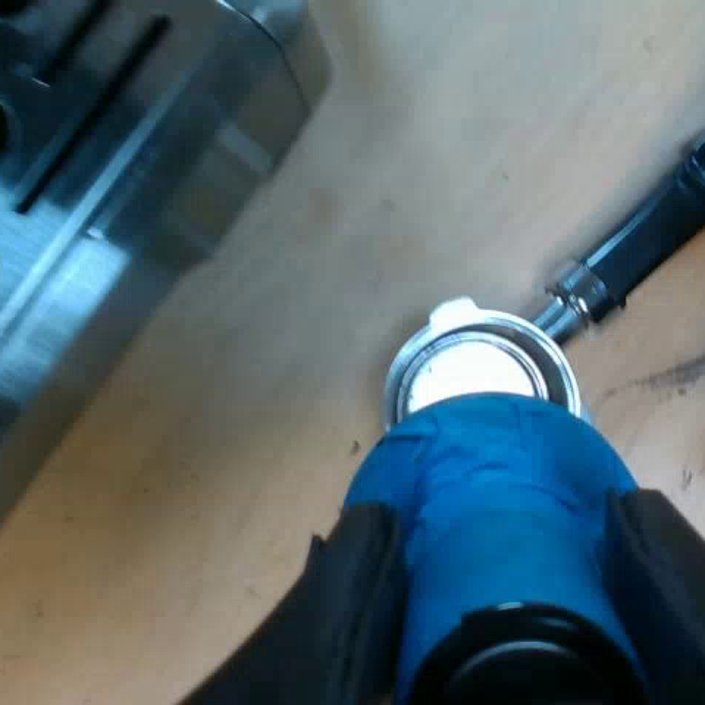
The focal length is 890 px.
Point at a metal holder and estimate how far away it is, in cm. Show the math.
Pixel: (483, 367)
Opposite edges: (391, 366), (562, 354)
Span in pixels = √((562 − 391)² + (366 − 354)²) = 171 px
Physical span ≈ 5.3 cm
Depth = focal length × physical span ÷ span in pixels = 890 × 5.3 ÷ 171 = 27.6 cm
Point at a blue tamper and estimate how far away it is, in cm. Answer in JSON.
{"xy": [498, 483], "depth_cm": 12.7}
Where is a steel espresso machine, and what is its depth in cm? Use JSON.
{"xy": [93, 191], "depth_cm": 22.9}
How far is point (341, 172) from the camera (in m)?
0.301
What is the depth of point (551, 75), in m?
0.319
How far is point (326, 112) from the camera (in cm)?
30.3
